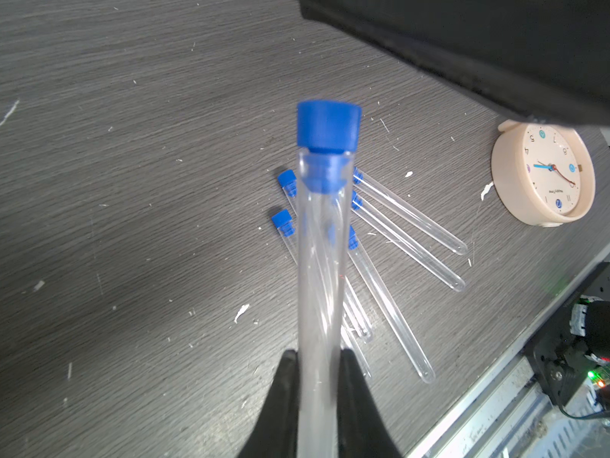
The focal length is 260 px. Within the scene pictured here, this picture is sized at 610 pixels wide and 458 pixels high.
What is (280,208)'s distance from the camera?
228 millimetres

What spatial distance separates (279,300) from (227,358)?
0.056 meters

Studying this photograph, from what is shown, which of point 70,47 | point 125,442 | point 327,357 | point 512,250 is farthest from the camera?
point 512,250

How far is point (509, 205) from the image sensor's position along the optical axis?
11.81 inches

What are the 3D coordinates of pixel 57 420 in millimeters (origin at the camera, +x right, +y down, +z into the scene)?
(-157, 114, 170)

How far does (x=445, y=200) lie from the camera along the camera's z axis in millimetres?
281

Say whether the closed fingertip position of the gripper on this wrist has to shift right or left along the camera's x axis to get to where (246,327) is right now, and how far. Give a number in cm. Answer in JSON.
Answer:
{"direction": "left", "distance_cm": 4.9}

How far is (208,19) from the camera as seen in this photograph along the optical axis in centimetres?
23.4

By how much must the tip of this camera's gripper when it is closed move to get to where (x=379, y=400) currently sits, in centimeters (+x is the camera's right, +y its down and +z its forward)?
(6.4, 9.5, 13.3)

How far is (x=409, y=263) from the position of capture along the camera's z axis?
25.7 centimetres

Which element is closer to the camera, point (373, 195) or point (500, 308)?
point (373, 195)

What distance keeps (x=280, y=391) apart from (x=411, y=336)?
21.2 centimetres

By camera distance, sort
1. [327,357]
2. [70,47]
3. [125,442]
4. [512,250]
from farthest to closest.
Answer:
1. [512,250]
2. [70,47]
3. [125,442]
4. [327,357]

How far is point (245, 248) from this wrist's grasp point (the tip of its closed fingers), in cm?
13.3

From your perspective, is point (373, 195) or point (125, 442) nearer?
point (125, 442)

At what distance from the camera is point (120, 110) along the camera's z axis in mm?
203

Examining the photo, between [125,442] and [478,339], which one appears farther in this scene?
[478,339]

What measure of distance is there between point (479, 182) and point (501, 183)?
0.085 ft

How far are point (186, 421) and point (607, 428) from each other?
46.0 cm

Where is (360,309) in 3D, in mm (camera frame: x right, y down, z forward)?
(52, 69, 235)

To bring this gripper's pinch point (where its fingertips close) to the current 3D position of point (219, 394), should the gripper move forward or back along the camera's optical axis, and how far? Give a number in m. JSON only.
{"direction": "forward", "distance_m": 0.100}

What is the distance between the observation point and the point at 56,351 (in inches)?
6.84

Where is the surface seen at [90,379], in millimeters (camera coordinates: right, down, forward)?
(-142, 94, 177)

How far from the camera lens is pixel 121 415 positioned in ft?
0.587

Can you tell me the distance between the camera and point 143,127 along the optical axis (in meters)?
0.207

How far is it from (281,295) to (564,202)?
34.7 cm

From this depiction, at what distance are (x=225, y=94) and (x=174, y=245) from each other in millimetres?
132
